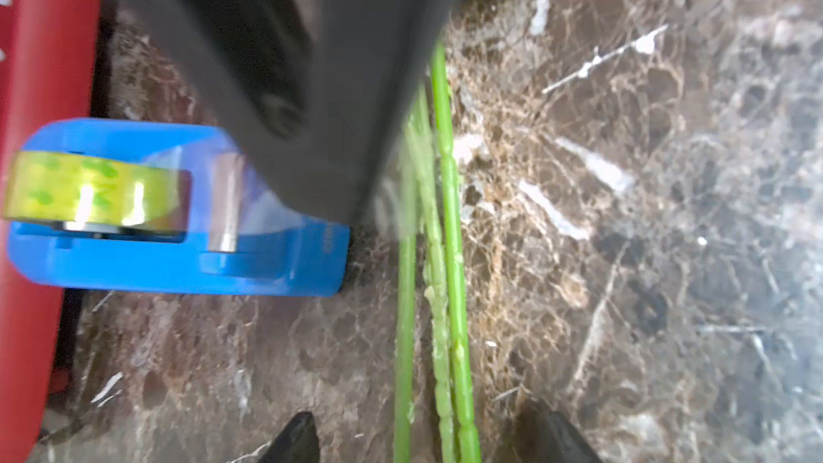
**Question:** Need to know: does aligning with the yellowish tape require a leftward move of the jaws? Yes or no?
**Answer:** Yes

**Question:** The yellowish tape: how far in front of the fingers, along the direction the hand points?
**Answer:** 3.6 centimetres

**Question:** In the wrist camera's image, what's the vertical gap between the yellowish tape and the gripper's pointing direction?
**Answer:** 4.8 centimetres up

